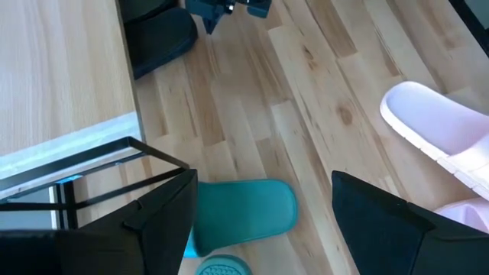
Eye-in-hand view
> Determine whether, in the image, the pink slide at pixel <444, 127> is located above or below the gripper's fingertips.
above
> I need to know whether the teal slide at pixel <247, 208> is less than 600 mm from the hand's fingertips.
yes
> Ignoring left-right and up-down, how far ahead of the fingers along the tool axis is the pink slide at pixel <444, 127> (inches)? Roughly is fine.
~10 in
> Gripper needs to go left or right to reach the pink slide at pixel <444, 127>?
right
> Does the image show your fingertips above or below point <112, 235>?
above
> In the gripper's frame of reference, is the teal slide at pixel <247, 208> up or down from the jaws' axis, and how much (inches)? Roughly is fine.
6 in down
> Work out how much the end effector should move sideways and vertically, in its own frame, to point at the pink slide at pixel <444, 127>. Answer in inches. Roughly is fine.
11 in to the right and 2 in down
